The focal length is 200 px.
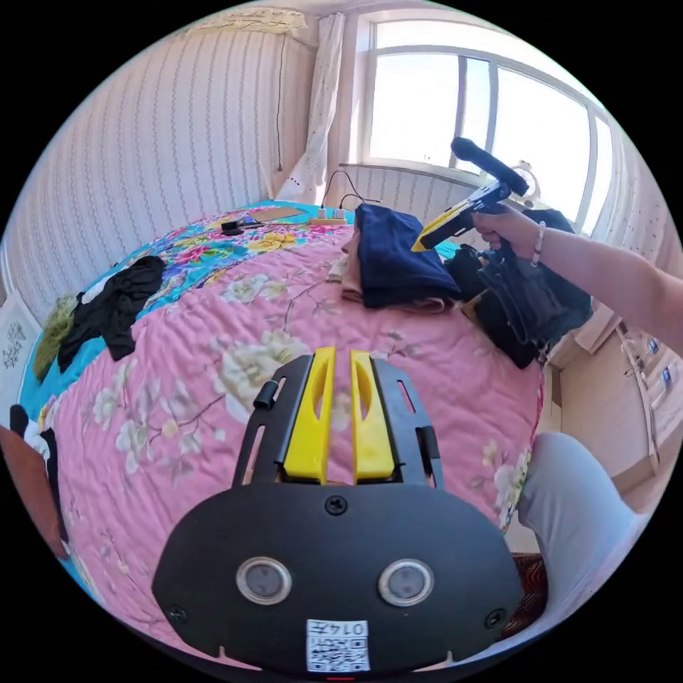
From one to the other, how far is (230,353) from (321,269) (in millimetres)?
402

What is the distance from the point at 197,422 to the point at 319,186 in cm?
240.5

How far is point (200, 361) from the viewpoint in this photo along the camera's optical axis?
1.200 ft

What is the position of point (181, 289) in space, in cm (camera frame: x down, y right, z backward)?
(-21.3, -59.3, -55.8)

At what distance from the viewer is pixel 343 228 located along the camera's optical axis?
101.2 cm

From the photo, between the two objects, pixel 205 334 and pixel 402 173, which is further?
pixel 402 173

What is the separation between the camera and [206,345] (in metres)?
0.39

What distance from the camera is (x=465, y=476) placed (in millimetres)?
250

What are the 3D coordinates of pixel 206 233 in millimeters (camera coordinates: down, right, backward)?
(-717, -868, -950)

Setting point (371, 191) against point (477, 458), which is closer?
point (477, 458)

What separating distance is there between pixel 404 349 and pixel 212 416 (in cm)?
40.8

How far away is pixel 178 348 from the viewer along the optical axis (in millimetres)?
374

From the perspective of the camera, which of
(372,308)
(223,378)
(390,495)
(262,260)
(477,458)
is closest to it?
(390,495)

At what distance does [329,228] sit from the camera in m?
1.01

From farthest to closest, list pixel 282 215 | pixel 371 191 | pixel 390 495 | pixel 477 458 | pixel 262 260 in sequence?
pixel 371 191, pixel 282 215, pixel 262 260, pixel 477 458, pixel 390 495

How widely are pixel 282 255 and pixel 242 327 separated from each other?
16.44 inches

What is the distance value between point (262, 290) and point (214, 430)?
1.308ft

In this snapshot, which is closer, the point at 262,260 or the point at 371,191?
the point at 262,260

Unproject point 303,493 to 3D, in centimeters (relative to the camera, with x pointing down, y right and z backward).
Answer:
(4.2, -1.2, -4.8)

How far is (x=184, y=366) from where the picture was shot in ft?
1.15

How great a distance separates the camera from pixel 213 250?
2.497ft

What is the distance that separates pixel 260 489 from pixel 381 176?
91.21 inches

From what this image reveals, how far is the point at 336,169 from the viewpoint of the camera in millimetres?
1682
